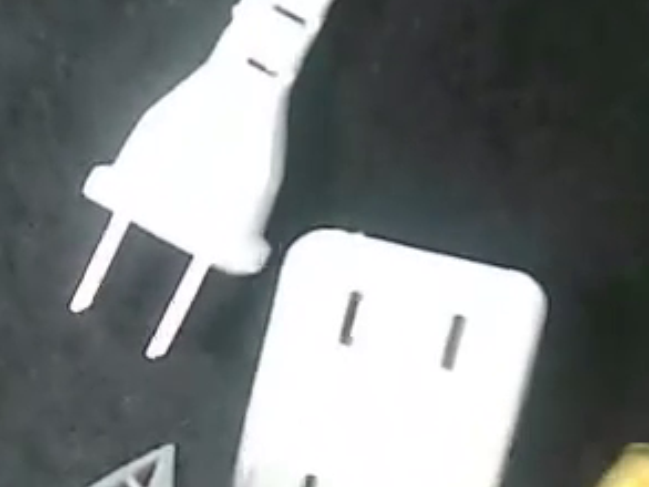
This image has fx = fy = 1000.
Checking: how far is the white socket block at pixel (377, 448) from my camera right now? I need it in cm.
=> About 12.3 cm
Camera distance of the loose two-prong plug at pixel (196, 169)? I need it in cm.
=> About 12.7 cm
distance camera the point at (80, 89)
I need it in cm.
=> About 14.0 cm
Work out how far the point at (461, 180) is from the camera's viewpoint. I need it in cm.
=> About 13.2 cm
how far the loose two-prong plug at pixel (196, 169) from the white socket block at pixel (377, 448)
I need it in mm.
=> About 42 mm
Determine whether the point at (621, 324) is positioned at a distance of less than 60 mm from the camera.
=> No
